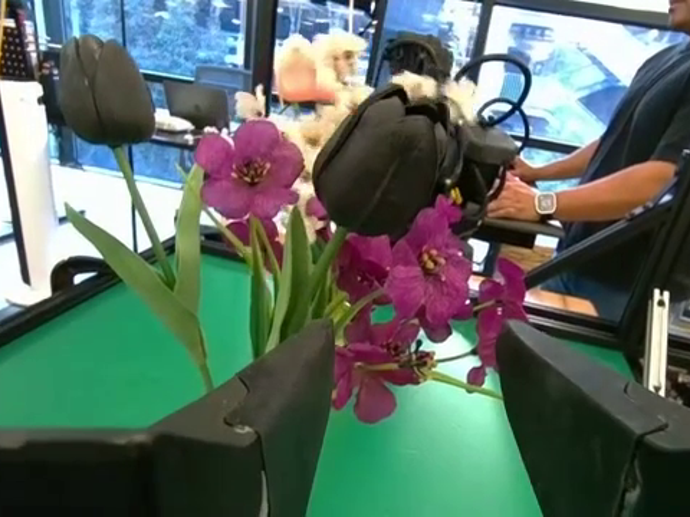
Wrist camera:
Between the spot at pixel (167,397) and the spot at pixel (531,412), the one that comes first in depth is the spot at pixel (531,412).
The distance separating the spot at pixel (26,296) and the spot at pixel (167,397) is roughly 83.4 in.
The spot at pixel (355,119) lies at roughly 5.2 in from the camera.
